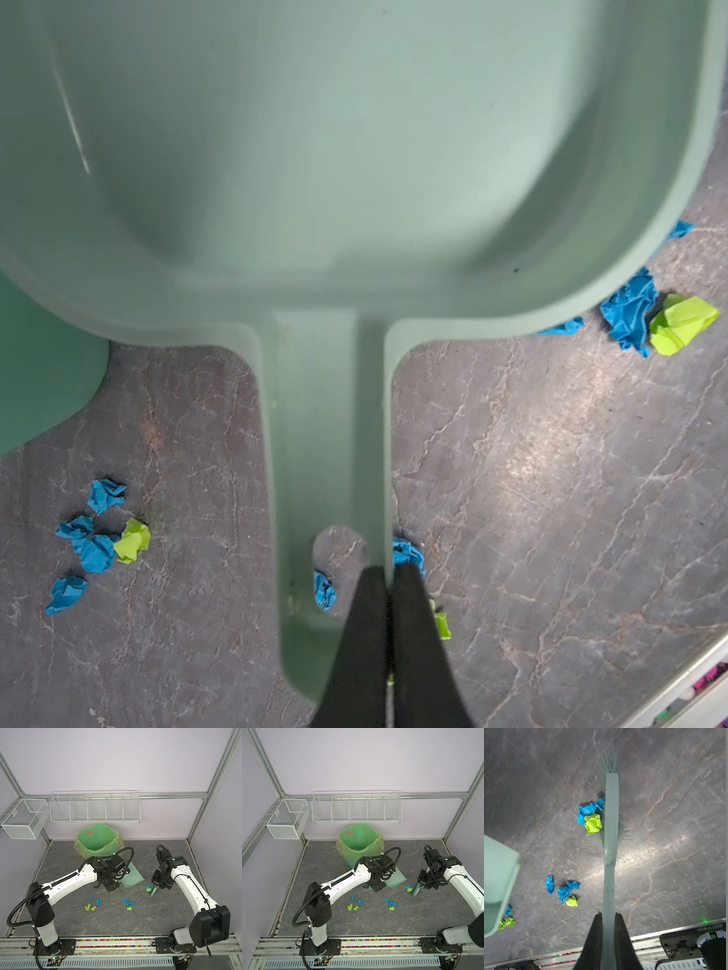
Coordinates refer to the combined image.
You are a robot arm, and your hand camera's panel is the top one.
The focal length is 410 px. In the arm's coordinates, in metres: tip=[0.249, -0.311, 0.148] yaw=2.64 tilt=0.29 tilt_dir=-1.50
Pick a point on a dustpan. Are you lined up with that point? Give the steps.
Dustpan: at (327, 157)
Where the gripper would land: (415, 398)
Error right in the picture ≈ -0.017 m
Error up in the picture ≈ 0.093 m
Picture right, in the arm's axes = (cos(yaw), sin(yaw)) = (cos(2.64), sin(2.64)) = (-0.877, 0.481)
Picture up, in the arm's axes = (-sin(yaw), cos(yaw)) = (-0.481, -0.877)
Move = error right * picture right + error up * picture up = -0.017 * (-0.877, 0.481) + 0.093 * (-0.481, -0.877) = (-0.030, -0.090) m
New position = tip + move = (0.249, -0.311) + (-0.030, -0.090) = (0.219, -0.401) m
Length of the move = sqrt((-0.030)^2 + (-0.090)^2) = 0.095 m
Lined up (within 0.02 m)? 0.095 >= 0.02, so no
